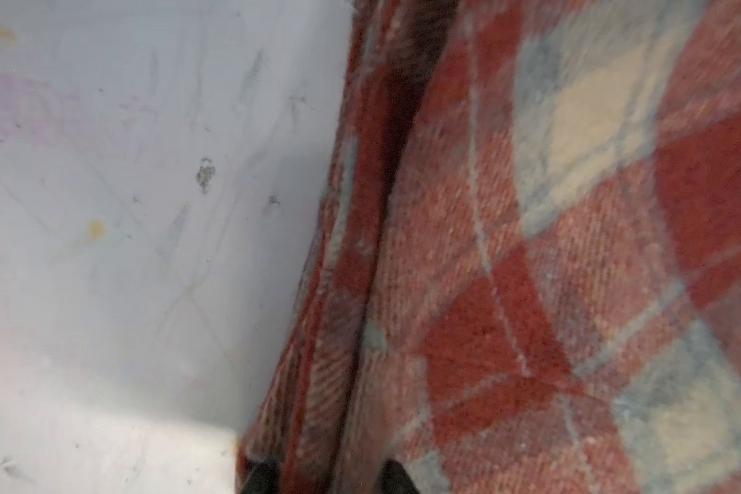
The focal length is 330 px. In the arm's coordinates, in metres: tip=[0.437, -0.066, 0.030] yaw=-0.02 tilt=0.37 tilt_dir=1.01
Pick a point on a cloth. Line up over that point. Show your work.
Cloth: pixel (633, 395)
Where the gripper would land: (313, 432)
Offset right in the picture: about 0.099 m
Offset up in the picture: about 0.015 m
Picture right, in the arm's axes = (cos(yaw), sin(yaw)) = (cos(-0.02), sin(-0.02)) = (1.000, -0.020)
Picture up, in the arm's axes = (-sin(yaw), cos(yaw)) = (0.020, 1.000)
Move = offset right * picture right + offset up * picture up = 0.099 * (1.000, -0.020) + 0.015 * (0.020, 1.000) = (0.099, 0.013) m
New position = tip + move = (0.437, -0.066) + (0.099, 0.013) = (0.536, -0.053) m
Length of the move = sqrt(0.099^2 + 0.013^2) = 0.100 m
Lined up before the move (within 0.02 m)? 0.100 >= 0.02, so no
